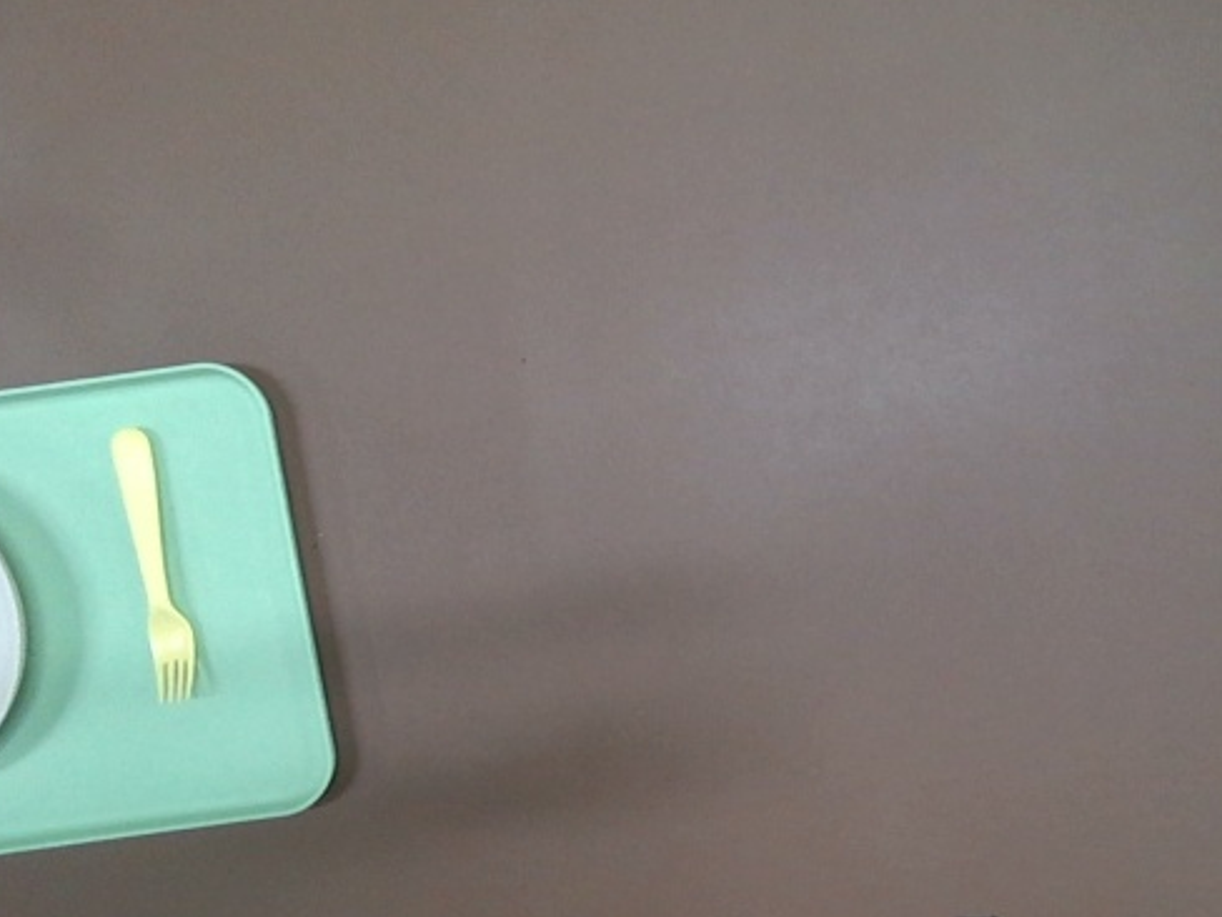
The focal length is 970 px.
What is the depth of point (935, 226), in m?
0.544
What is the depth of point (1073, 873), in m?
0.592
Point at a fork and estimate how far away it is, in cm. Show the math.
Pixel: (154, 564)
Edges: (130, 426), (182, 697)
Size in pixels = √((182 - 130)² + (697 - 426)²) = 276 px
Actual size ≈ 15.9 cm
Depth = focal length · actual size / size in pixels = 970 · 15.9 / 276 = 55.9 cm
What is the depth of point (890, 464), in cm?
56.0
